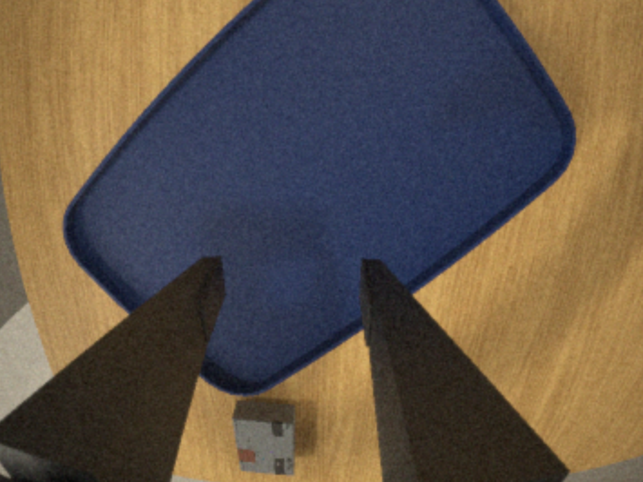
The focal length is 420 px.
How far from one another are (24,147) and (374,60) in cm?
24.2

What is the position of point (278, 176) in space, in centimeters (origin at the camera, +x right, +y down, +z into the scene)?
(-2.5, -3.7, 23.9)

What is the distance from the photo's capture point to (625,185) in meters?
0.237

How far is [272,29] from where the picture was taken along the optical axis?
205mm

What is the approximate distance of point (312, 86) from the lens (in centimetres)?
21.7

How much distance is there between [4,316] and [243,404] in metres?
0.532

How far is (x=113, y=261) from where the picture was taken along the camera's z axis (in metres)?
0.267

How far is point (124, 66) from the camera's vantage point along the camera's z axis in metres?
0.216

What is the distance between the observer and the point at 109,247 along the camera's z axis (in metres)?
0.262

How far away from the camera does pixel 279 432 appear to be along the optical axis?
0.992 ft

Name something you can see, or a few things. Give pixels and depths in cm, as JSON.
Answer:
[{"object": "box", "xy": [265, 437], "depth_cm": 30.6}, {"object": "tray", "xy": [326, 147], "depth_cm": 23.1}]

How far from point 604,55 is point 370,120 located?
160 mm

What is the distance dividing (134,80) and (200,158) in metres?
0.063

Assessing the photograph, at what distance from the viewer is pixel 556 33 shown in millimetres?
200

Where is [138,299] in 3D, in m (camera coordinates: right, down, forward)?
(-0.130, 0.044, 0.278)
